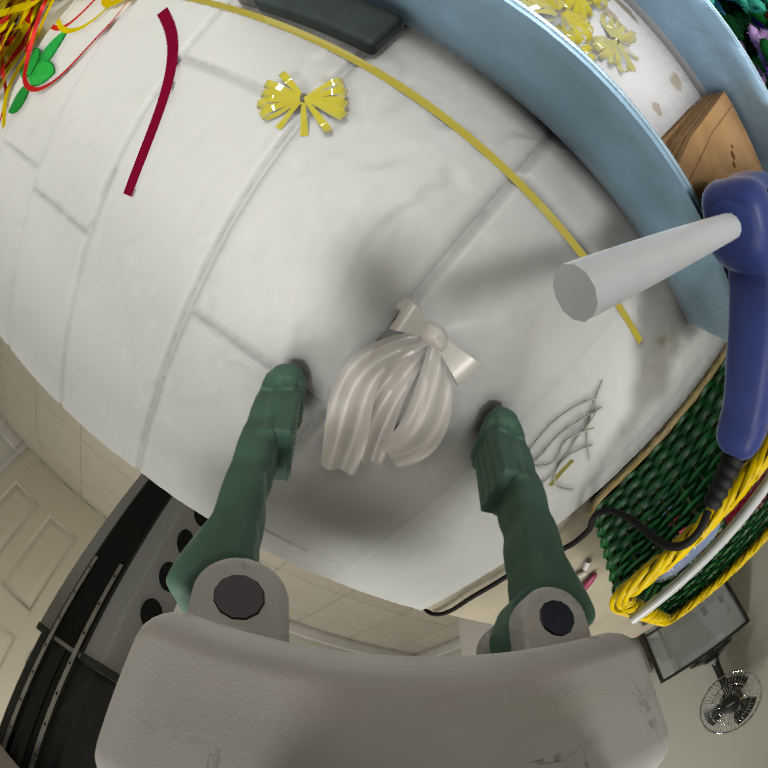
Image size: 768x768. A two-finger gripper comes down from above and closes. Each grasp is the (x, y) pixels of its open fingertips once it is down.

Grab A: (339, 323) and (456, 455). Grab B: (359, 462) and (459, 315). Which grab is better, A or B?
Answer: A

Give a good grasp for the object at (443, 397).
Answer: [[307, 376], [470, 418]]

